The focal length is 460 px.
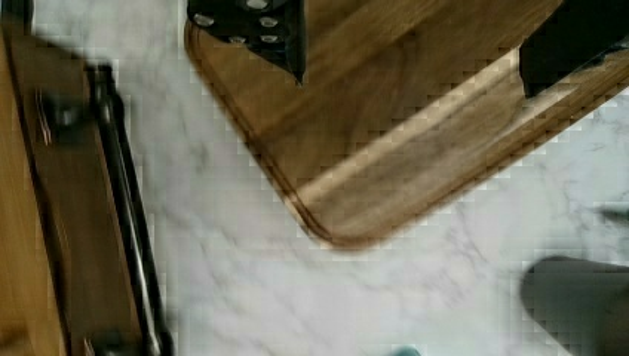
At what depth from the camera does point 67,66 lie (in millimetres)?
454

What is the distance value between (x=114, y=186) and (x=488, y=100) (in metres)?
0.35

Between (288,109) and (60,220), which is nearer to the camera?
(60,220)

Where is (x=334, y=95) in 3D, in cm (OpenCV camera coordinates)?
(1.3, -7.6, 45.0)

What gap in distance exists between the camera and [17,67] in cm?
37.6

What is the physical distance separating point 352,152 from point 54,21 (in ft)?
1.17

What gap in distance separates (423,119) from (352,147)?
74mm

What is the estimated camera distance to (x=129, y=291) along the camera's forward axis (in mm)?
466

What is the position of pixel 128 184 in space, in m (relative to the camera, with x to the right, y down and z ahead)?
(-0.168, 0.010, 0.399)

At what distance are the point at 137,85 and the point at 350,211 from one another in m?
0.26

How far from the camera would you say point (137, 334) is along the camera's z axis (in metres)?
0.46

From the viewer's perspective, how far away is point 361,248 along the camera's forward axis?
0.45 meters

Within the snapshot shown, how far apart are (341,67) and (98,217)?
27.5 centimetres

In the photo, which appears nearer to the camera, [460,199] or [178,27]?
[460,199]

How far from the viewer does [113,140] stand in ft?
1.31

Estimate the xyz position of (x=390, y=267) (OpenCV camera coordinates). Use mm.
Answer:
(69, 94, 455)

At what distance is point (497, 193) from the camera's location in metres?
0.45

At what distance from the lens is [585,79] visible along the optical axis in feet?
1.41

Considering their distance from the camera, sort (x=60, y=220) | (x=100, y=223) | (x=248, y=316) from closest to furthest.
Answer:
(x=60, y=220) → (x=100, y=223) → (x=248, y=316)

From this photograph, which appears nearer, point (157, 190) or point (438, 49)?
point (438, 49)

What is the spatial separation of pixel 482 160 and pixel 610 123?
0.13m

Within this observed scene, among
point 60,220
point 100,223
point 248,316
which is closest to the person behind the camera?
point 60,220

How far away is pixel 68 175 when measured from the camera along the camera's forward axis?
15.97 inches
